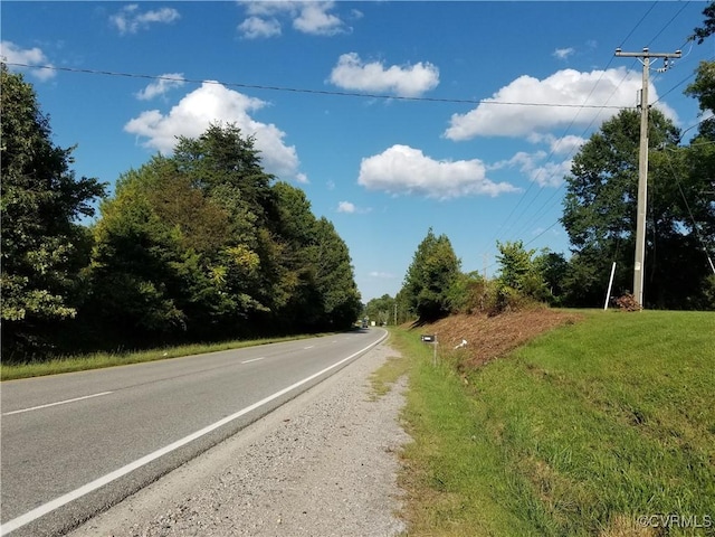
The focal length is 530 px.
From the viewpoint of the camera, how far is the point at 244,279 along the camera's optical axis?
3847cm

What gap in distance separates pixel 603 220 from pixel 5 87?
1848 inches

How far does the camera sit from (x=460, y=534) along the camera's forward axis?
14.8 ft

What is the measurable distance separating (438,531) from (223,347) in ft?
85.9

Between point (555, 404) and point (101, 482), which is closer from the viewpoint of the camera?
point (101, 482)

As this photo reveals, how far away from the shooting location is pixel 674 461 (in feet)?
23.1

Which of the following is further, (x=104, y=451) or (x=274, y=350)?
(x=274, y=350)

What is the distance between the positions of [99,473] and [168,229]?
85.3 ft

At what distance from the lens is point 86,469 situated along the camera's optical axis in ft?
18.7

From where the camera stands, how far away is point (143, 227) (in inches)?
1071

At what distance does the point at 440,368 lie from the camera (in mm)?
19344

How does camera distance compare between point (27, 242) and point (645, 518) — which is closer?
point (645, 518)

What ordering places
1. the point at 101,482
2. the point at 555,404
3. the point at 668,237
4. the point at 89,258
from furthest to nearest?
1. the point at 668,237
2. the point at 89,258
3. the point at 555,404
4. the point at 101,482

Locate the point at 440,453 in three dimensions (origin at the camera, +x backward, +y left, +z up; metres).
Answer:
(-7.07, -1.11, -2.47)

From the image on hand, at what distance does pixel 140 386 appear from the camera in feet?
40.3

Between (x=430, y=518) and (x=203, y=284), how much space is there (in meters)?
28.8

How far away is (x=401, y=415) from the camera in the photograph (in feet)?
32.4

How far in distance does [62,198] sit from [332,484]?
17598 mm

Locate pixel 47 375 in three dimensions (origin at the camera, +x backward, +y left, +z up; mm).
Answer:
(-14727, 8623, -2968)

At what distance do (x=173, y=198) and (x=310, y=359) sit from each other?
1971cm

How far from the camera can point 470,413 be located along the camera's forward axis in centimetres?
1070

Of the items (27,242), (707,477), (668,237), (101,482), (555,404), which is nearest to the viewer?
(101,482)

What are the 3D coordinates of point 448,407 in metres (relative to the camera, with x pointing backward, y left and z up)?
(-10.78, -1.85, -2.83)
